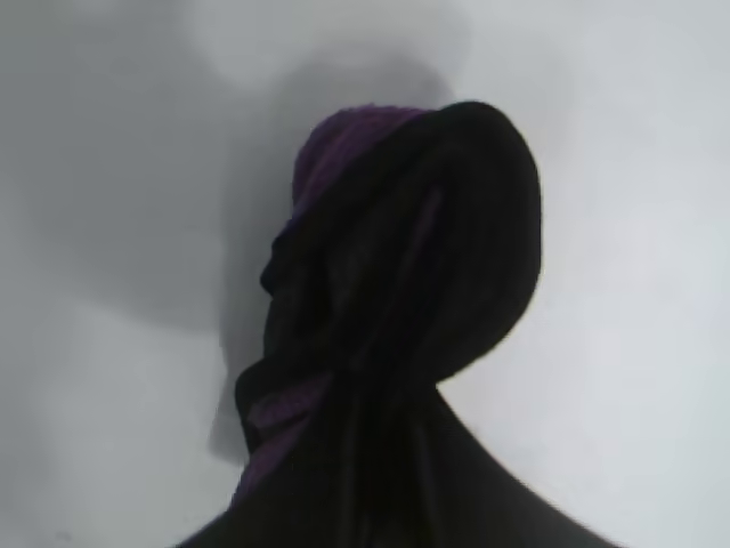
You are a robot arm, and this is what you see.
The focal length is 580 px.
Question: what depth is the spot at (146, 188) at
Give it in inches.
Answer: The camera sees the spot at (146, 188) at a depth of 7 in.

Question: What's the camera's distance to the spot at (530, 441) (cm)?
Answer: In camera coordinates, the spot at (530, 441) has a depth of 18 cm.

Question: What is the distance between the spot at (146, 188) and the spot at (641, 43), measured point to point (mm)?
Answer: Between the spot at (146, 188) and the spot at (641, 43), the distance is 141 mm.

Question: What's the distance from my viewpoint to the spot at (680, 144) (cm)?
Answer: The spot at (680, 144) lies at roughly 16 cm from the camera.

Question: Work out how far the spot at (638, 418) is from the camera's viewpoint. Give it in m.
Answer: In this image, the depth of the spot at (638, 418) is roughly 0.18 m.

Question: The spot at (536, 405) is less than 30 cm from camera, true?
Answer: yes

